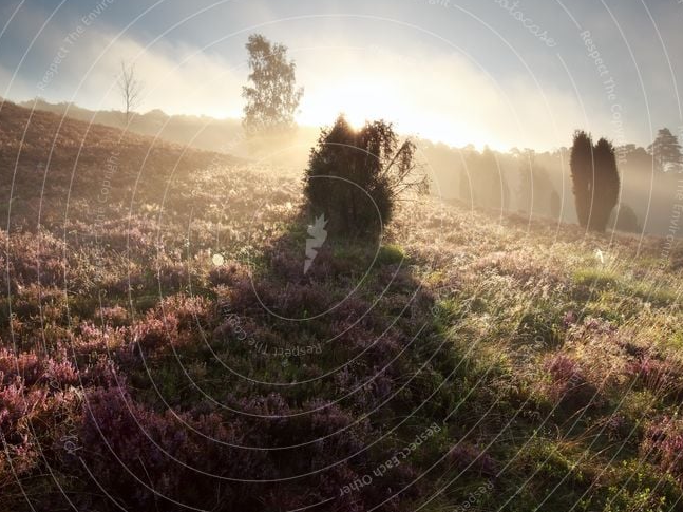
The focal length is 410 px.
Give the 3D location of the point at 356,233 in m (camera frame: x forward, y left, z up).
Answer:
(13.19, -0.45, 0.70)

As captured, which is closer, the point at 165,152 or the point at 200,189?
the point at 200,189

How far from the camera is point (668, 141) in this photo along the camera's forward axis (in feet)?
227

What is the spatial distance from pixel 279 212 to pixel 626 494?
1327cm

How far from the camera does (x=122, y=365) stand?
16.4 ft

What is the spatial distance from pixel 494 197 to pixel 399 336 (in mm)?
80208

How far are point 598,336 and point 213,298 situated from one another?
7.15 meters

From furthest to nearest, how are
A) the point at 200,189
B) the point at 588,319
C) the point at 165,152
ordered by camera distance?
the point at 165,152 → the point at 200,189 → the point at 588,319

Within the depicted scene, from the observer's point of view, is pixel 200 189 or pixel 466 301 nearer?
pixel 466 301

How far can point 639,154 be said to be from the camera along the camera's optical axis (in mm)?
78823

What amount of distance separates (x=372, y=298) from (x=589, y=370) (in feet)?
12.5

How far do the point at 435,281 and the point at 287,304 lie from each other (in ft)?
14.1

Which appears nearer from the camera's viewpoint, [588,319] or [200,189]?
[588,319]

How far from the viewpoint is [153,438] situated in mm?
3477

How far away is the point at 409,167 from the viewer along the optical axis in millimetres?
13597

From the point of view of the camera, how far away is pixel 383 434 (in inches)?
179

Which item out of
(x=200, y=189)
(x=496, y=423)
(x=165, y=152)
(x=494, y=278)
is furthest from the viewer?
(x=165, y=152)

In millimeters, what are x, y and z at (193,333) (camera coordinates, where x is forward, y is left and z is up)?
(6038, 2262, -1177)

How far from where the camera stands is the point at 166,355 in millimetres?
5336

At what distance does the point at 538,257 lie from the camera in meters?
14.8

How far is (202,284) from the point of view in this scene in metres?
8.25

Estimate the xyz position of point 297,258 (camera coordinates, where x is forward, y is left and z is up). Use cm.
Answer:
(1032, 115, -6)

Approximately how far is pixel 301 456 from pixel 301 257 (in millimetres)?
6848
